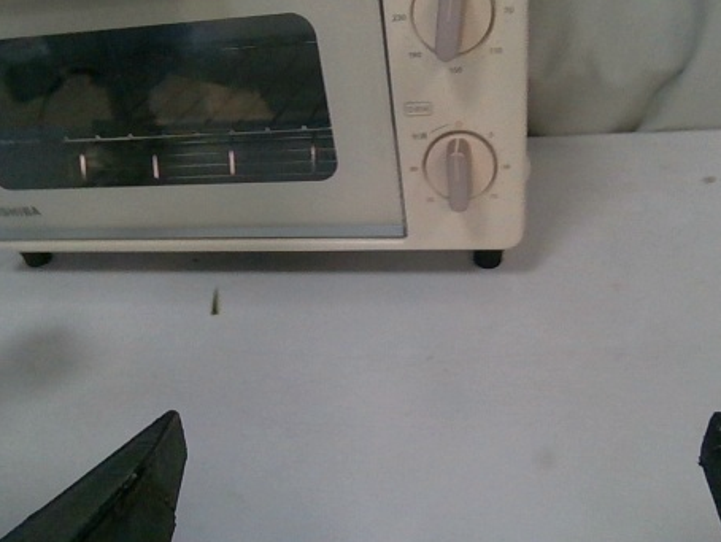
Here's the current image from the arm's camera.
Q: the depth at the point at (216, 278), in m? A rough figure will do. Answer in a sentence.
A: The range from the camera to the point at (216, 278) is 0.41m.
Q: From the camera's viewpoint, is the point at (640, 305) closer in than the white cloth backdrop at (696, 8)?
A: yes
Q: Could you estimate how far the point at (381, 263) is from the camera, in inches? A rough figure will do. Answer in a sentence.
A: The distance from the camera to the point at (381, 263) is 16in.
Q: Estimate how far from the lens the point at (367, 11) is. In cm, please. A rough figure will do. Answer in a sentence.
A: The estimated depth of the point at (367, 11) from the camera is 29cm.
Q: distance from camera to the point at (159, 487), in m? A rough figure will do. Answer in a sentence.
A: Relative to the camera, the point at (159, 487) sits at a depth of 0.09m.
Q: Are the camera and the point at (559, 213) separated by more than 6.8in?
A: yes
